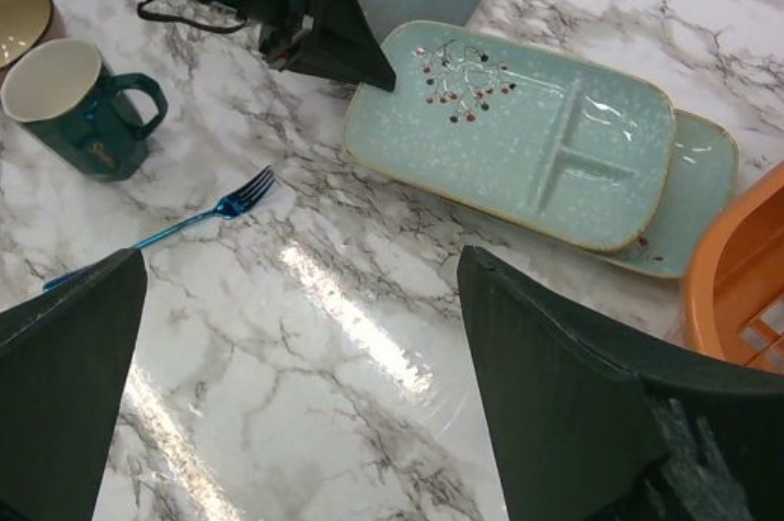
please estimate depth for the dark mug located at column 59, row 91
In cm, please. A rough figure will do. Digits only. 45
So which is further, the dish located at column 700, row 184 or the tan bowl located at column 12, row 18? tan bowl
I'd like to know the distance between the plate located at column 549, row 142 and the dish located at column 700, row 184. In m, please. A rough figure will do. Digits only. 0.10
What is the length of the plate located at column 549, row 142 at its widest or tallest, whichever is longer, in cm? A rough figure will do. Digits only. 19
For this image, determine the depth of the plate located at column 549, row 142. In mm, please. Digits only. 414
